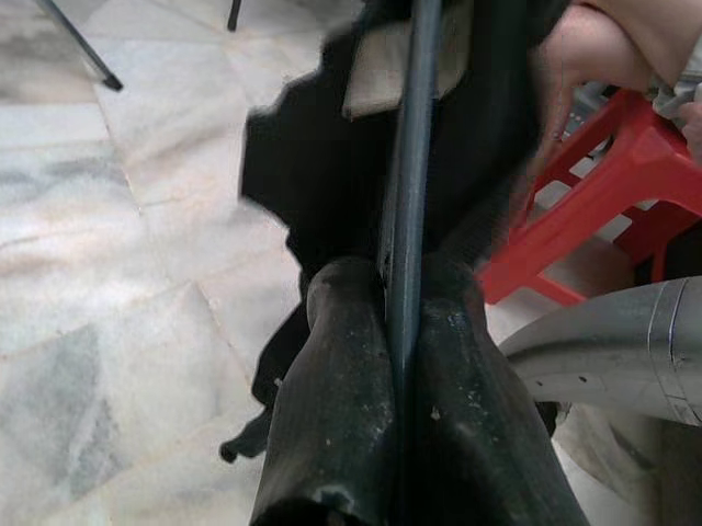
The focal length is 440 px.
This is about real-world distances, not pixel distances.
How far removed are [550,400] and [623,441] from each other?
615mm

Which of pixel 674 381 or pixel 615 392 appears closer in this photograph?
pixel 674 381

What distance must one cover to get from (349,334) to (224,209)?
0.873 m

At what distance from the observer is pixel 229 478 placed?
2.169 ft

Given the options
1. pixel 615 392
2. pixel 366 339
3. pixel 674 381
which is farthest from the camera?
pixel 615 392

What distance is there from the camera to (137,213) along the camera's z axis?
0.840 m

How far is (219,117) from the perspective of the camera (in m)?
1.001

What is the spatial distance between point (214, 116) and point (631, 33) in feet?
2.654

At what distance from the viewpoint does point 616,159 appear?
1.945 ft

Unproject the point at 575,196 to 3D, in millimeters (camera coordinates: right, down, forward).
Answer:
(329, -104, 656)

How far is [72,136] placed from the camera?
0.890m

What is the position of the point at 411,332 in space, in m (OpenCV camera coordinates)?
(0.009, 0.010, 0.067)

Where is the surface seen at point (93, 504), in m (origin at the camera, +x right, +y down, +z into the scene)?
(-0.365, 0.333, 0.607)

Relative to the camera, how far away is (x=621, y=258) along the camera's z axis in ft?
3.359

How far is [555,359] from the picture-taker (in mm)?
369

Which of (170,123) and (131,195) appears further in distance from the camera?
(170,123)

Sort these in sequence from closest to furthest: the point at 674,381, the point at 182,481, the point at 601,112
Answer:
1. the point at 674,381
2. the point at 182,481
3. the point at 601,112

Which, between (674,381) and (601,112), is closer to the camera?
(674,381)

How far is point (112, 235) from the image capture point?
0.806 meters

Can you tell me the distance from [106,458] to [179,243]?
0.377 m

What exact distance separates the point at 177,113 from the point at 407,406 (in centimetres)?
106.8

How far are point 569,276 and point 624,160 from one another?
42.7 centimetres

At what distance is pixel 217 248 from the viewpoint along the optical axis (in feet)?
2.763
